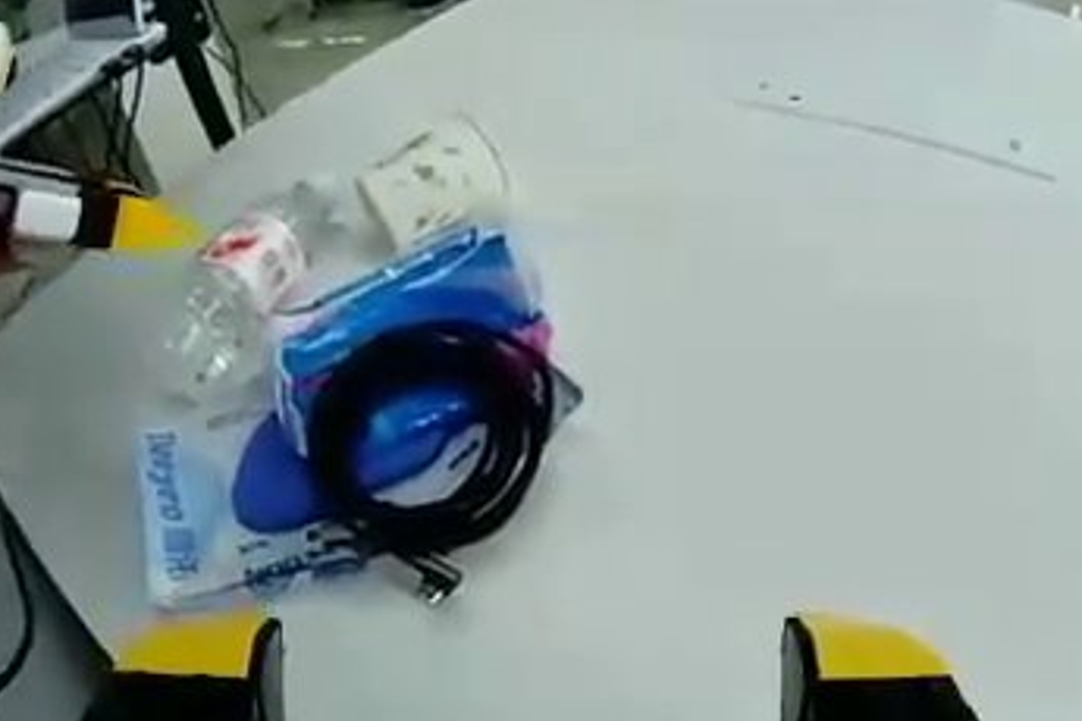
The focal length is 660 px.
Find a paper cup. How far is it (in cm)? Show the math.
Location: (443, 183)
Edge pixels: (379, 222), (495, 152)
Size in pixels = √((495 − 379)² + (222 − 152)²) = 135 px
Actual size ≈ 8.3 cm
Distance = focal length × actual size ÷ size in pixels = 660 × 8.3 ÷ 135 = 40.6 cm
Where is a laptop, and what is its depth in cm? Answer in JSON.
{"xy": [111, 20], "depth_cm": 53.6}
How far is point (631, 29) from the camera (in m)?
0.680
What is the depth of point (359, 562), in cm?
26.0
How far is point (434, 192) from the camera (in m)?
0.394
